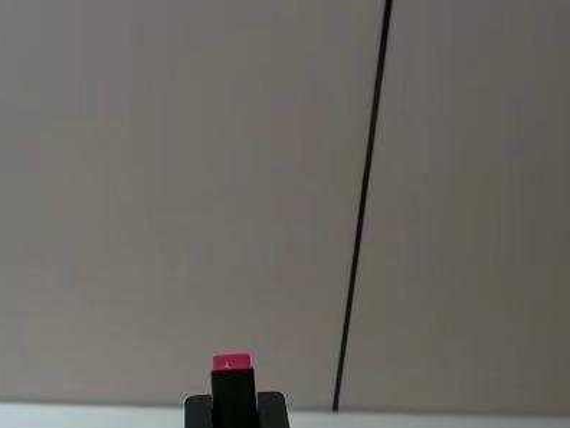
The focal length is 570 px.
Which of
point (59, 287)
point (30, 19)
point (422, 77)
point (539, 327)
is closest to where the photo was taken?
point (30, 19)

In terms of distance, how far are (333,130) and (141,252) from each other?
15.6 centimetres

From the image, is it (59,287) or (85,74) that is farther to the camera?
(59,287)

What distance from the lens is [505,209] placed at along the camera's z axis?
38.8 cm

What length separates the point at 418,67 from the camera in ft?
1.094

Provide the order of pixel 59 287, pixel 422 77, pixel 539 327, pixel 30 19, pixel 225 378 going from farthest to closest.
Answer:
pixel 539 327 > pixel 59 287 > pixel 422 77 > pixel 30 19 > pixel 225 378

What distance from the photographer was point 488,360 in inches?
17.79

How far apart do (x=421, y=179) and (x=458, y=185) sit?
0.081ft

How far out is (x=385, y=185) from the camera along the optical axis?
37.2 cm

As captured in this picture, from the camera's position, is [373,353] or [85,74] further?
[373,353]

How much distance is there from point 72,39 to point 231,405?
0.243 m

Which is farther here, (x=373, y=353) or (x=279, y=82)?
(x=373, y=353)

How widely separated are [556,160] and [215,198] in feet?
0.700

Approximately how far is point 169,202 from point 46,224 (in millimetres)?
88

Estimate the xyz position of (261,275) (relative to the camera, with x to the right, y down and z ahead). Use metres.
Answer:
(-0.017, 0.044, 0.404)

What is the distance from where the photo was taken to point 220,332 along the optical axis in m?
0.429

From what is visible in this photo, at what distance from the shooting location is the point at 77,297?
1.334ft

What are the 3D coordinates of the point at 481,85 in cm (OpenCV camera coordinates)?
(11.1, -7.3, 34.2)

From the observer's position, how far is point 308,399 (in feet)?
1.498

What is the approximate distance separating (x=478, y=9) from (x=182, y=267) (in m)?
0.242

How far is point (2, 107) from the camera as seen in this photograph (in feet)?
1.078

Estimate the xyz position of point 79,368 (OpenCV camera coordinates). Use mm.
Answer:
(-165, 125, 437)

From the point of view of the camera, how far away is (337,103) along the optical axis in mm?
342
